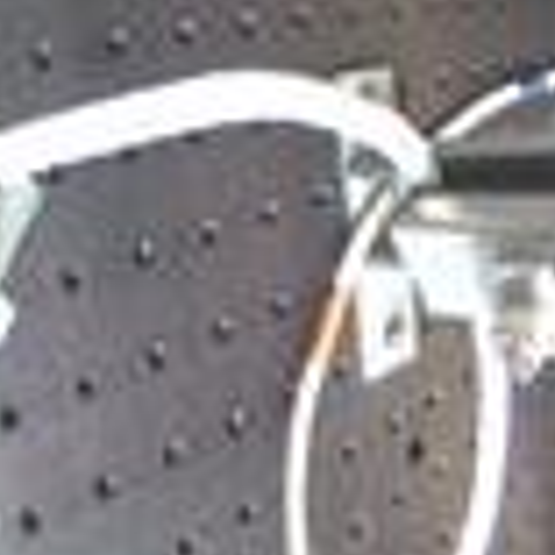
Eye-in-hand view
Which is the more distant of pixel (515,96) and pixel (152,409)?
pixel (515,96)
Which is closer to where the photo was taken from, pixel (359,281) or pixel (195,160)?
pixel (195,160)
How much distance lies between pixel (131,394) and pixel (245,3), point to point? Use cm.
10.6
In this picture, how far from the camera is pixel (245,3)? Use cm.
25.0
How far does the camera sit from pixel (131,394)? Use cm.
22.9
